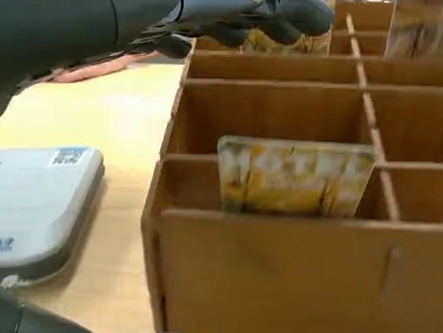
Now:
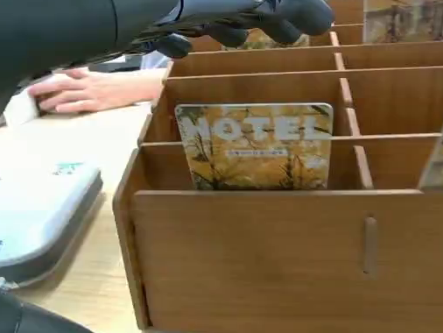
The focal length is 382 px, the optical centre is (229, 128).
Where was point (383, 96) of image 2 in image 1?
[402, 115]
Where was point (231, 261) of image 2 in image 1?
[254, 280]
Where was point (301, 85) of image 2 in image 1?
[323, 98]
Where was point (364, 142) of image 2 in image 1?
[391, 170]
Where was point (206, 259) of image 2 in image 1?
[229, 277]
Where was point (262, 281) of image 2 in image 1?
[282, 299]
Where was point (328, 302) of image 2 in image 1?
[343, 320]
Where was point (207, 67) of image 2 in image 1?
[225, 68]
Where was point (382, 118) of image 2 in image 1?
[398, 136]
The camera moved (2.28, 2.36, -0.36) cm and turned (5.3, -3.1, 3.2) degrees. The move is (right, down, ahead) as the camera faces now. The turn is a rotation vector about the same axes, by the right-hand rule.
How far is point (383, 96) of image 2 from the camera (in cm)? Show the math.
In image 1: (402, 115)
Lens distortion: small
With the camera's turn undone = (402, 115) rotated by (-5.3, 3.1, -3.2) degrees = (428, 140)
Shift in x = 428 − 383 = 45 px
Pixels from centre = 428 − 229 = 199 px
Depth = (focal length × move right − pixels from centre × move ahead) ÷ shift = (382 × 2.28 − 199 × (-0.36)) ÷ 45 = (870.96 − (-71.64)) ÷ 45 = 942.6 ÷ 45 = 20.9 cm
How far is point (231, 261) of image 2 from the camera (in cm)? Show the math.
In image 1: (254, 280)
Lens distortion: small
With the camera's turn undone = (254, 280) rotated by (-5.3, 3.1, -3.2) degrees = (286, 321)
Shift in y = 321 − 261 = 60 px
Pixels from centre = 321 − 128 = 193 px
Depth = (focal length × move down − pixels from centre × move ahead) ÷ shift = (382 × 2.36 − 193 × (-0.36)) ÷ 60 = (901.52 − (-69.48)) ÷ 60 = 971 ÷ 60 = 16.2 cm
